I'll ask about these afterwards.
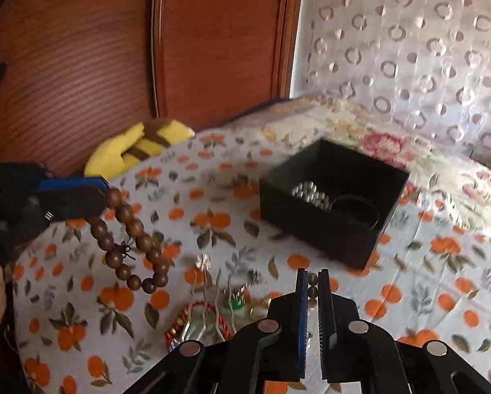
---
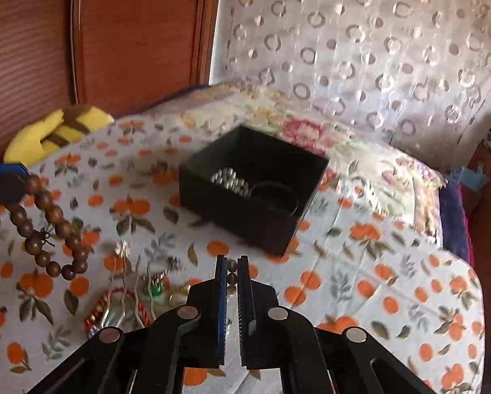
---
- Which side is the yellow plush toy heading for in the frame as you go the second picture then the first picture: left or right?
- right
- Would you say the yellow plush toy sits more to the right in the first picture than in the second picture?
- yes
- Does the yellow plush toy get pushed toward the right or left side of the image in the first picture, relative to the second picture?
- right
